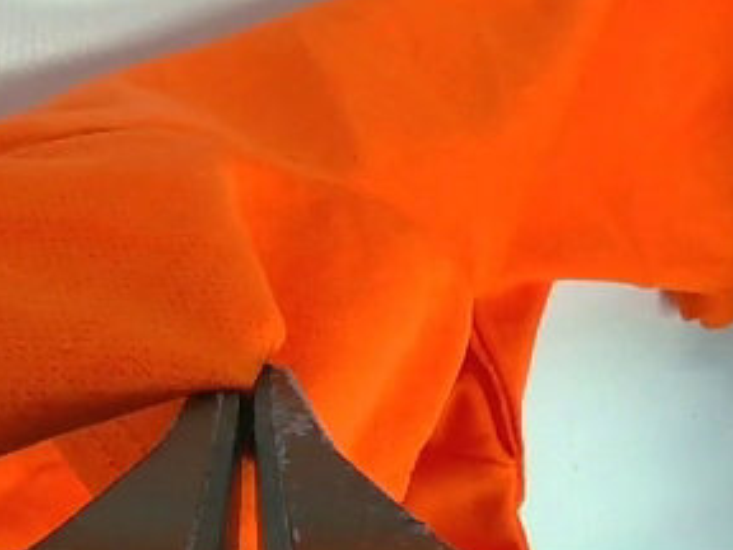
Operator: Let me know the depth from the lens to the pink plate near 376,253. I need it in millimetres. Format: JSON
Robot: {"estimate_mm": null}
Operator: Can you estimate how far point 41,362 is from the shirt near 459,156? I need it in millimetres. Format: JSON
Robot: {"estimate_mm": 175}
